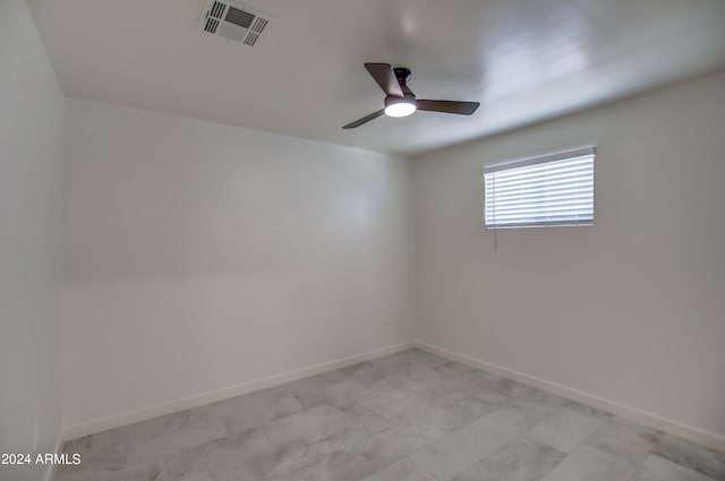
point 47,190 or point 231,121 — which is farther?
point 231,121

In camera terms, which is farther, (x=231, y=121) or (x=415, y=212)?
(x=415, y=212)

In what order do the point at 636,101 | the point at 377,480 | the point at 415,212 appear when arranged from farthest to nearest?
the point at 415,212 → the point at 636,101 → the point at 377,480

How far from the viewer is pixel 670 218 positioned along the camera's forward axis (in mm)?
2574

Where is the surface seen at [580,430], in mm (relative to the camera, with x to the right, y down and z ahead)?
(1658, 1447, 2604)

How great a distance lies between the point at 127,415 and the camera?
276 centimetres

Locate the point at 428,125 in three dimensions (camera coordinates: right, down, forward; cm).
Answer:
(64, -111, 330)

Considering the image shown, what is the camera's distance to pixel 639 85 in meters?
2.54

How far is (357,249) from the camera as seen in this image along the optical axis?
4195mm

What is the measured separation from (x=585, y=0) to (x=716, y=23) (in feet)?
2.73

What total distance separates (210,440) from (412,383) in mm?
1927

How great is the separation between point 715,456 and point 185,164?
454 cm

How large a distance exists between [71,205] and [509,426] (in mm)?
3780

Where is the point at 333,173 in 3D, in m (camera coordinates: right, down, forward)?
(-0.34, -0.78, 3.99)

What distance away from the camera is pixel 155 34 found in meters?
1.86

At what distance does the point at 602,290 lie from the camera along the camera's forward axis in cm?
294

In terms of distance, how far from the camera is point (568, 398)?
3.12m

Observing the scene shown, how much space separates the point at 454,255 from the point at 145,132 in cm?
342

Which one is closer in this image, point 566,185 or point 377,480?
point 377,480

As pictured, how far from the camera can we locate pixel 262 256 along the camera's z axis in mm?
3475

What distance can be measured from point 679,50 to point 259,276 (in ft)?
11.8

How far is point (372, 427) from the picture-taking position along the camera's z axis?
270cm

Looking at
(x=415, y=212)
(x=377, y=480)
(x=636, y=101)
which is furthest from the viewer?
(x=415, y=212)
